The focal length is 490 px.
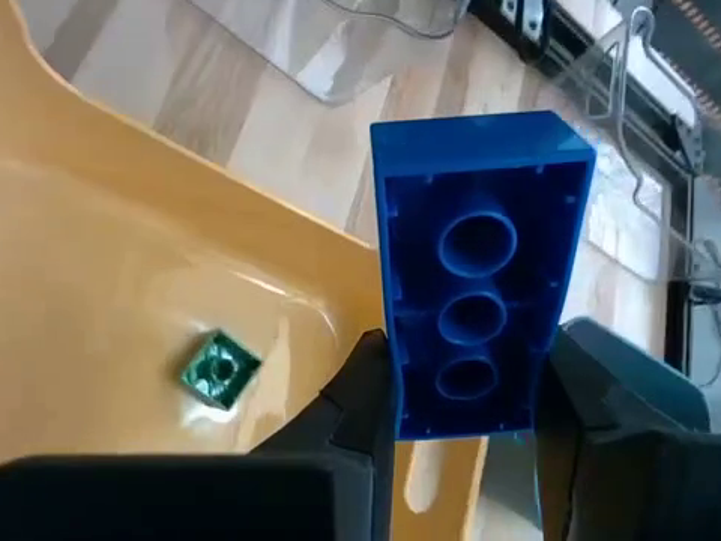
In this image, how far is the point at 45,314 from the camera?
245 millimetres

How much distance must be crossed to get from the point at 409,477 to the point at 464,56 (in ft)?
1.194

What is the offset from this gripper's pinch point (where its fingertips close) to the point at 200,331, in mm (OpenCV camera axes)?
(-106, 15, 171)

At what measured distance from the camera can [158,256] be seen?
0.273 m

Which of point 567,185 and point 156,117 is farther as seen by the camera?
point 156,117

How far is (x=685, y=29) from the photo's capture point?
2.628m

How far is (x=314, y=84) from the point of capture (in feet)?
1.155

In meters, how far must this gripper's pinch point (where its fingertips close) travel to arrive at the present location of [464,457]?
0.135

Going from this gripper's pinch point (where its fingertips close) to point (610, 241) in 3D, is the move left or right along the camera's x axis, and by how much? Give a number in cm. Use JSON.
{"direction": "right", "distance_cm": 24.7}

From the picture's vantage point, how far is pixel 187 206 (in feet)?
0.857

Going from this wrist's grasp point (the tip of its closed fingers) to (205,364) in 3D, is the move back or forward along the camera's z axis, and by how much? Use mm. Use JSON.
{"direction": "forward", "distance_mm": 156}

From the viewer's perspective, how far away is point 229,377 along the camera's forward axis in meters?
0.266

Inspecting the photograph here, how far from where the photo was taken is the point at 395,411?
0.306 ft

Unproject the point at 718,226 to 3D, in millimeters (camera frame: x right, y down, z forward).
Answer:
(397, -49, 516)

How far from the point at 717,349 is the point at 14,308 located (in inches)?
107.71

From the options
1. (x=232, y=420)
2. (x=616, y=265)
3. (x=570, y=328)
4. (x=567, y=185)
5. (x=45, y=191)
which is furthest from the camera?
(x=616, y=265)

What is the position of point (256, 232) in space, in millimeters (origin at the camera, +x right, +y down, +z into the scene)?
(-56, -21, 269)

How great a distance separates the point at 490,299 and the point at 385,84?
33.8cm

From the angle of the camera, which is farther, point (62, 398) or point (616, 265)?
point (616, 265)

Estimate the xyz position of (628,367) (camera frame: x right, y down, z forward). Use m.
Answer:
(0.218, 0.079, 0.384)

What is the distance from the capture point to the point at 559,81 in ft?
1.600

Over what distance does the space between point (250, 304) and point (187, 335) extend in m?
0.039

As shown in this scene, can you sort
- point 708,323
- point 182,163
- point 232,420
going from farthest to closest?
point 708,323
point 232,420
point 182,163

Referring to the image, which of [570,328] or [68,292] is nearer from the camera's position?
[68,292]

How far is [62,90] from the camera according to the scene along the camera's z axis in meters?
0.203

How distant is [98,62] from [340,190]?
160mm

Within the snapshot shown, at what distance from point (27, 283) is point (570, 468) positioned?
0.262 m
